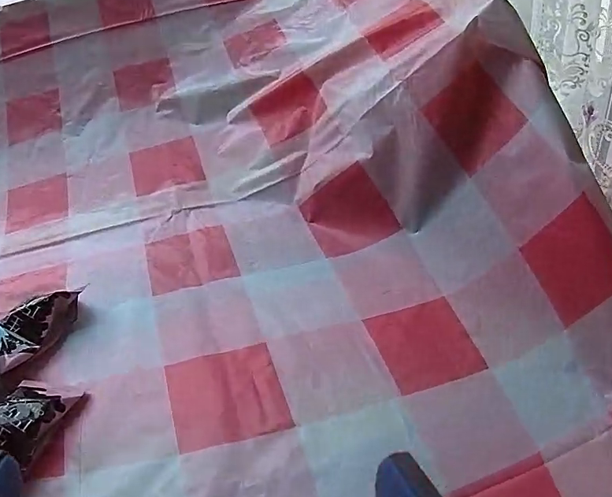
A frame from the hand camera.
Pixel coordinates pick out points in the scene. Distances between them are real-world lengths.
The distance from the point at (256, 45) to the point at (139, 191) is 18.5 centimetres.
The direct distance between the point at (492, 371) and the point at (420, 442) works out to 6.3 centimetres.
From the lens, the point at (176, 361) is about 24.5 centimetres away.
The distance from the camera to the point at (139, 191) is 36.1 centimetres.
The camera sees the point at (106, 77) at a depth of 42.7 centimetres.
The Euclidean distance from the point at (176, 361) to the point at (106, 77) measures 31.9 centimetres.
The point at (256, 45) lies at roughly 43.1 centimetres from the camera.
Along the camera's viewing axis, the point at (492, 371) is 24.6 centimetres out.
